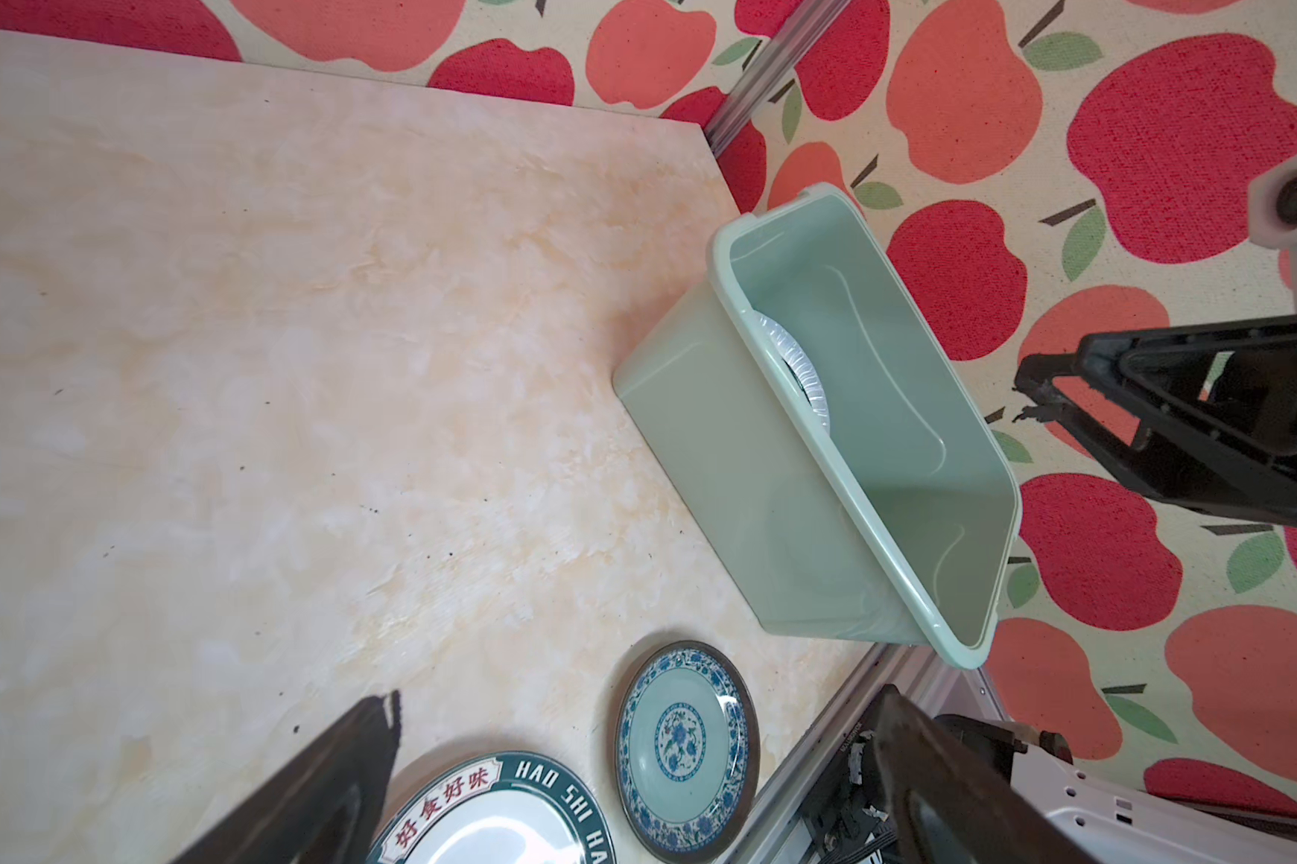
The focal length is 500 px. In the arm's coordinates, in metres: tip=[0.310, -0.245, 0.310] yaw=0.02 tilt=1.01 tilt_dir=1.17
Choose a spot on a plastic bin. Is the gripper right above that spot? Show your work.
Plastic bin: at (861, 522)
Where the gripper would land: (384, 686)
Error right in the picture ≈ 0.260 m
Error up in the picture ≈ 0.097 m
Picture right, in the arm's axes = (cos(yaw), sin(yaw)) = (cos(0.02), sin(0.02)) = (1.000, 0.020)
Picture up, in the arm's axes = (-sin(yaw), cos(yaw)) = (-0.020, 1.000)
Move = error right · picture right + error up · picture up = 0.260 · (1.000, 0.020) + 0.097 · (-0.020, 1.000) = (0.258, 0.102) m
Target = tip + move = (0.310, -0.245) + (0.258, 0.102) = (0.568, -0.143) m
Length of the move = √(0.258² + 0.102²) = 0.277 m
Lined up (within 0.02 m)? 0.277 ≥ 0.02, so no
